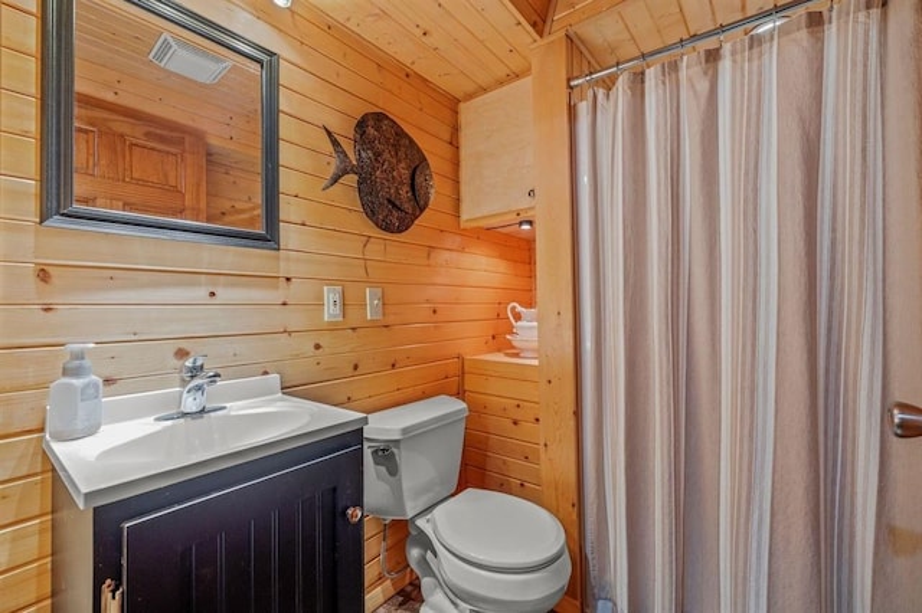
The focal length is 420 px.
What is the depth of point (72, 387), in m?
0.88
